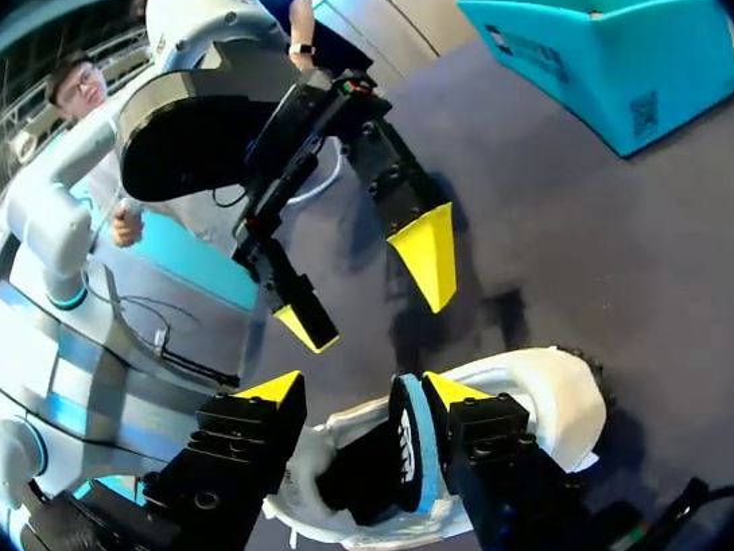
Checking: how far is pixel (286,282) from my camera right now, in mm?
172mm

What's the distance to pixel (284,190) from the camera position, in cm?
15.5cm

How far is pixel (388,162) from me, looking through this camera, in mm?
99mm

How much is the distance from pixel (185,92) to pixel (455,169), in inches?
12.6in

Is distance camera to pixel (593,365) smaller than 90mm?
no

